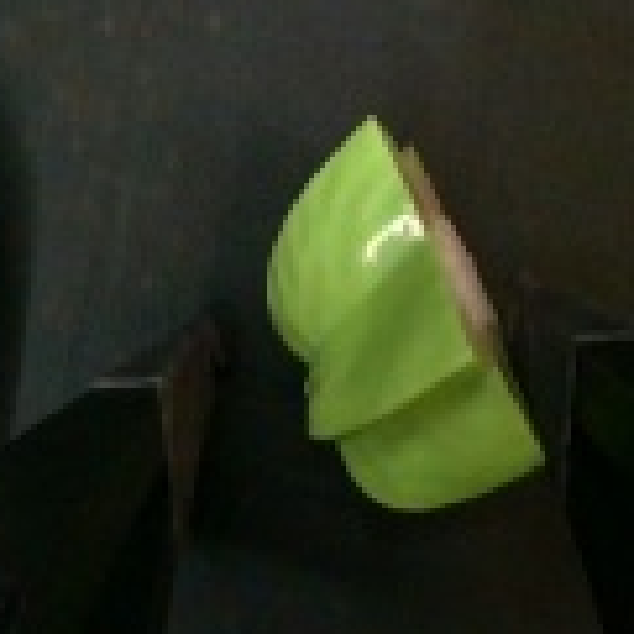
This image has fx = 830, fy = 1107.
### What depth does the camera see point (285, 154) at (metres)?
That's 0.14 m.

### What's the spatial distance between point (547, 626) and point (474, 144) (metres)?
About 0.07 m, straight-line.

### What distance separates point (474, 144) from the camera (metres)?
Depth: 0.14 m.

### Quick one: depth of point (547, 626) (metres)?
Depth: 0.15 m.

### Is point (411, 65) more distant from the camera than 0.2 m? (Y/N)
N

